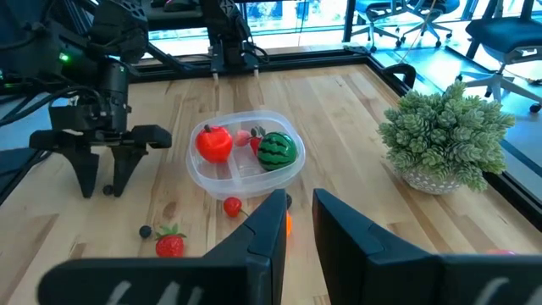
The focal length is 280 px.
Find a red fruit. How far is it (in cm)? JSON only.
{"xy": [213, 139], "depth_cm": 42.2}
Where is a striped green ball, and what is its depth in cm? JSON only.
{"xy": [277, 151], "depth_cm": 39.5}
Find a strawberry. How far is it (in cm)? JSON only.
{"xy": [170, 245], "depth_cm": 30.9}
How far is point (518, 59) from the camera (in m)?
1.994
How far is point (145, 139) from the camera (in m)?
0.393
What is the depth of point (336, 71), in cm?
74.1
